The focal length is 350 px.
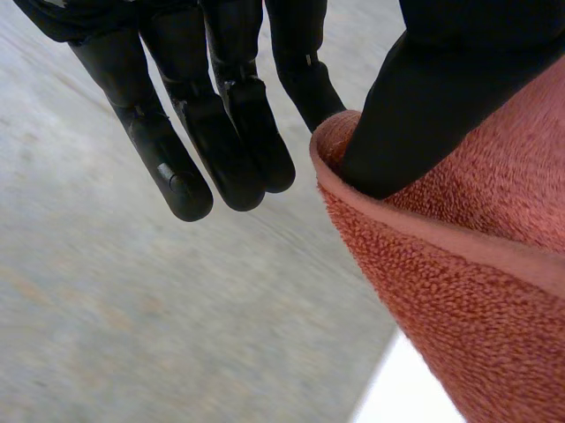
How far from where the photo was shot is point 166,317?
2.004 ft

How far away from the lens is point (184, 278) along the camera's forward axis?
0.634m

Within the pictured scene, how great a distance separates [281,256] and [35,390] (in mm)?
458

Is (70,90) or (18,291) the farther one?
(70,90)

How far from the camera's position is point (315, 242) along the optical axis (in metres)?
0.691

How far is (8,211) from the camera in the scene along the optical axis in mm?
617

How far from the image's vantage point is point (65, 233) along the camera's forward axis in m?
0.623

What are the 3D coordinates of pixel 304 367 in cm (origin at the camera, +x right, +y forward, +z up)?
(3.7, 62.3, -27.6)

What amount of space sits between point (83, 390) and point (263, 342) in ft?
0.995

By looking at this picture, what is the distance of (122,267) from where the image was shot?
622mm

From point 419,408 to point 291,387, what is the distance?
0.753 feet

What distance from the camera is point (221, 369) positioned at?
0.601 metres

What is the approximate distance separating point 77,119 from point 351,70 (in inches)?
24.03

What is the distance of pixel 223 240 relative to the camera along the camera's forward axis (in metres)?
0.664

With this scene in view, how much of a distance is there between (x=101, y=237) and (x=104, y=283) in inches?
3.31

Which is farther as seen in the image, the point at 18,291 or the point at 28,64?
the point at 28,64

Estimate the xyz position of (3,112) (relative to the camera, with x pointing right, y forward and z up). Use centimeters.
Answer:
(-54.2, 66.5, 19.8)

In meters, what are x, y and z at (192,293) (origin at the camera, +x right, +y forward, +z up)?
(-0.166, 0.628, -0.144)

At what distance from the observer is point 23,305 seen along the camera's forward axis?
580 mm

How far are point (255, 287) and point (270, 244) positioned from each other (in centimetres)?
8.8
